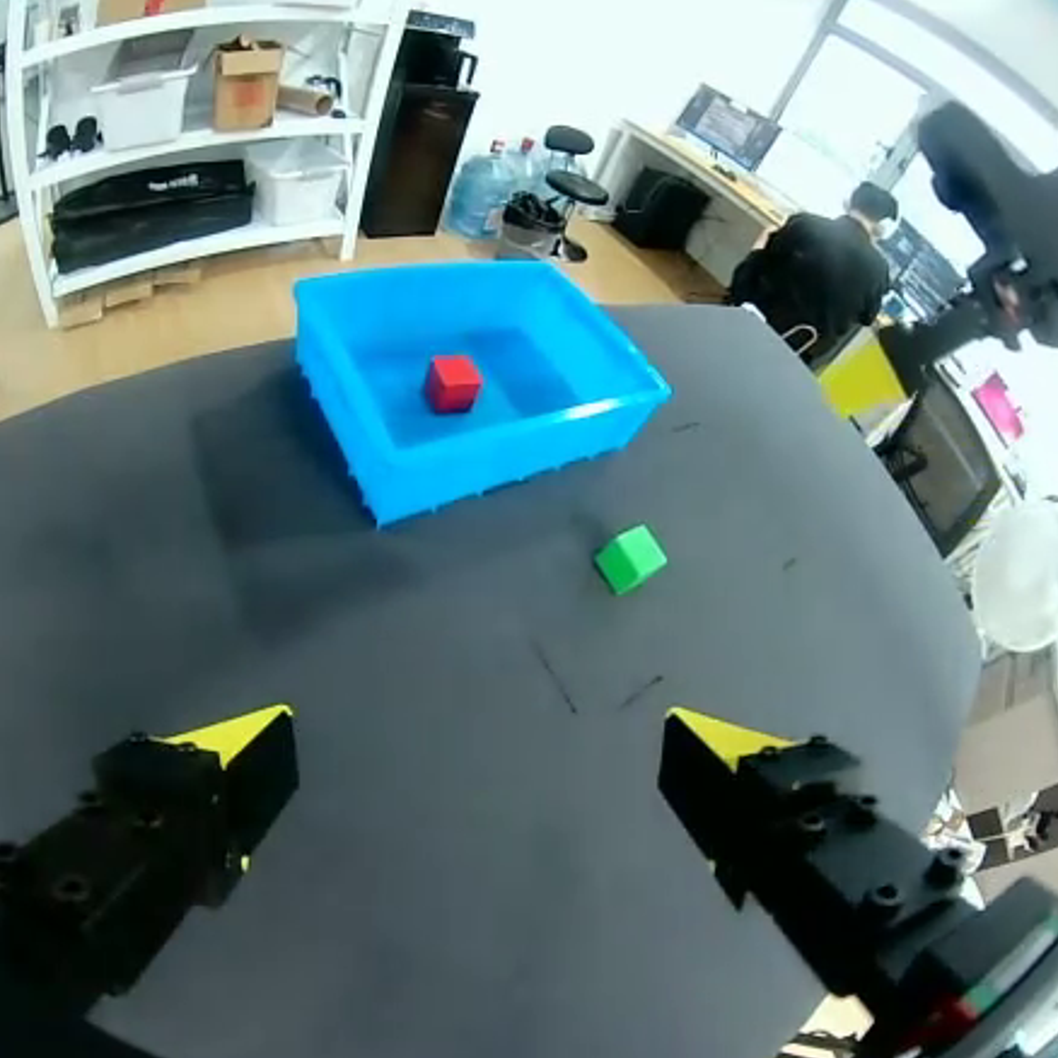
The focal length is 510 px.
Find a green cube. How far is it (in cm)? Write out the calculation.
Location: (634, 556)
Opposite edges: (603, 576), (656, 542)
Apparent span = √((656 − 603)² + (576 − 542)²) = 63 px
True span ≈ 4.1 cm
Depth = focal length × true span / apparent span = 510 × 4.1 / 63 = 33.2 cm
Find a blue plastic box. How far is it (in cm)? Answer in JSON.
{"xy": [568, 387], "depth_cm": 41.6}
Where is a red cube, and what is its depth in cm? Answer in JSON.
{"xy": [450, 387], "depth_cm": 33.5}
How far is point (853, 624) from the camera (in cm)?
38.6
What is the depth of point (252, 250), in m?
1.536
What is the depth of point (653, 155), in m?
2.086
